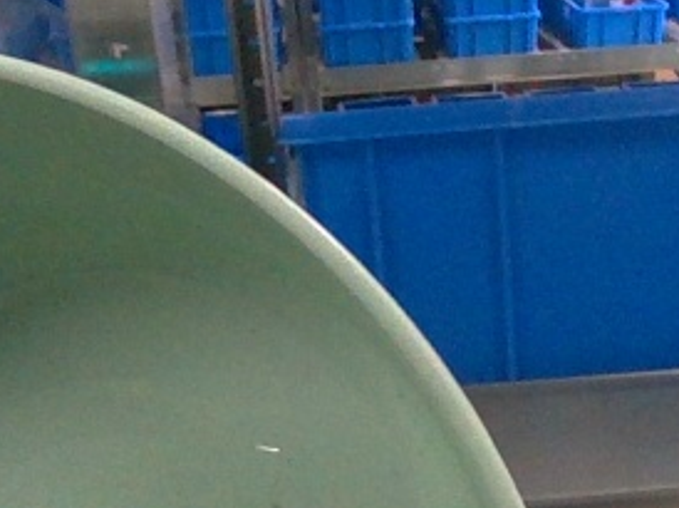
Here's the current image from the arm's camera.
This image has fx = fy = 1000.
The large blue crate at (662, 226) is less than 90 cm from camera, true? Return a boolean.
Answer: true
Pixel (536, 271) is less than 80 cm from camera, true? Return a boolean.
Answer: true
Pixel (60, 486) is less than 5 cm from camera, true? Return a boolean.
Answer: false
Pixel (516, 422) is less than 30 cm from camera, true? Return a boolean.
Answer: false
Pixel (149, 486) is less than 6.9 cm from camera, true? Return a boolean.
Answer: false
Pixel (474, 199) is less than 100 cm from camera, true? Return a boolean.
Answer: true
